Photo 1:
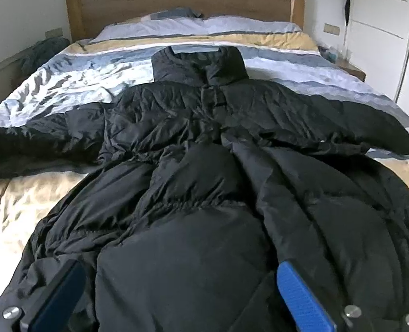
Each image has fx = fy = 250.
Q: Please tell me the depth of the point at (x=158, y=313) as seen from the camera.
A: 15.3 cm.
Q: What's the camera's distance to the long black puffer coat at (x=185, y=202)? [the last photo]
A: 24.4 cm.
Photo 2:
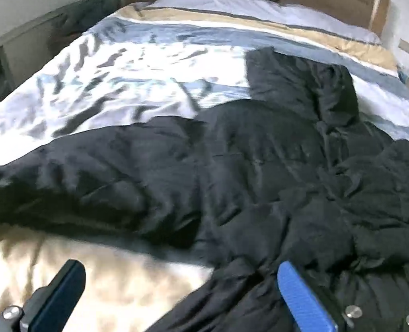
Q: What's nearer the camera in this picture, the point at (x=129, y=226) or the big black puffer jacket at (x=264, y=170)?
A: The point at (x=129, y=226).
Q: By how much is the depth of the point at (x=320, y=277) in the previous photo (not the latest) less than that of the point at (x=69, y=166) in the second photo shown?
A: 8.0 cm.
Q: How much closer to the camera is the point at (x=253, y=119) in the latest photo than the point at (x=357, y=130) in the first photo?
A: 8.5 cm.
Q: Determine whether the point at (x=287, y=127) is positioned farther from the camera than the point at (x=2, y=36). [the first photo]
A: Nope.
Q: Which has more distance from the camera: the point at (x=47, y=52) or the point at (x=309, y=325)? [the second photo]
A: The point at (x=47, y=52).
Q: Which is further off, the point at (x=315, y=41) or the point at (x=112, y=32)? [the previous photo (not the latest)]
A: The point at (x=315, y=41).
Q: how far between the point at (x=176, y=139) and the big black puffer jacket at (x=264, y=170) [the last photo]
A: 12.9 cm.
